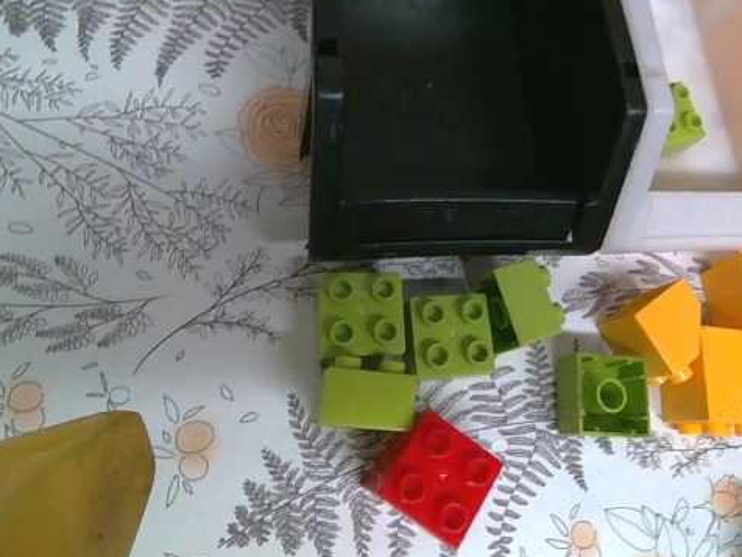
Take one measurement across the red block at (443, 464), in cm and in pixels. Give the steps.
Physical size ≈ 3.1 cm
Endpoints: (408, 515), (465, 435)
Size in pixels = sqrt((465 - 408)^2 + (515 - 435)^2) = 98 px
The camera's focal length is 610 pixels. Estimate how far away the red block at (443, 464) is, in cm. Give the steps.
Distance from the camera = focal length * physical size / size in pixels = 610 * 3.1 / 98 = 19.3 cm
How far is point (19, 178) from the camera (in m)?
0.230
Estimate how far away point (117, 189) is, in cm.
23.8
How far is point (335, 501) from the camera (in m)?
0.222
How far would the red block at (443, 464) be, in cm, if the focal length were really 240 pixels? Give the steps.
Distance from the camera = focal length * physical size / size in pixels = 240 * 3.1 / 98 = 7.6 cm
